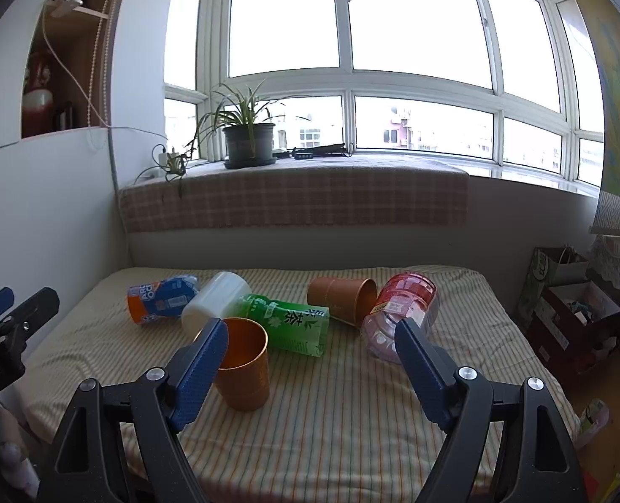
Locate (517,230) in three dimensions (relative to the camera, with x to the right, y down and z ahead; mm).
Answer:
(559, -58, 538)

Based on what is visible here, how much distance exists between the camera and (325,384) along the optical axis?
0.851 ft

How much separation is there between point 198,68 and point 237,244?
107.4cm

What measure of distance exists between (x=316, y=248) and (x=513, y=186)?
53.1 centimetres

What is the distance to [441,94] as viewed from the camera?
1020 mm

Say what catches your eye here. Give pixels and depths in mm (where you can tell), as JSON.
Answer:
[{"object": "pink jar", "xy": [401, 315]}, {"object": "potted plant", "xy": [249, 140], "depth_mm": 605}, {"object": "orange cup", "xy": [245, 365]}, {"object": "green tea bottle", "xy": [289, 324], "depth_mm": 284}, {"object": "brown cup", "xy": [343, 298], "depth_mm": 326}]

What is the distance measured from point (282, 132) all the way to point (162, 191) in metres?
0.828

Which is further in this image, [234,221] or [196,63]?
[196,63]

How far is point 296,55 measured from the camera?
3.381 ft

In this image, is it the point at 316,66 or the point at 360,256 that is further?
the point at 316,66

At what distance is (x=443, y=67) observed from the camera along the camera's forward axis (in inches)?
39.12

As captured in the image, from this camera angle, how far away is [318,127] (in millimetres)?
1202

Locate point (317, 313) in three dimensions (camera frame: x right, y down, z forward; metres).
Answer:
(0.008, 0.069, 0.284)

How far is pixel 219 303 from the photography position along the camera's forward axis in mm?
308

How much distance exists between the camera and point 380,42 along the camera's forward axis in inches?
38.40

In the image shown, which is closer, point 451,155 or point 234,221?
point 234,221

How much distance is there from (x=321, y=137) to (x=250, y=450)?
4.236ft

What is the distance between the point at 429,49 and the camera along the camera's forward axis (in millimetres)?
956
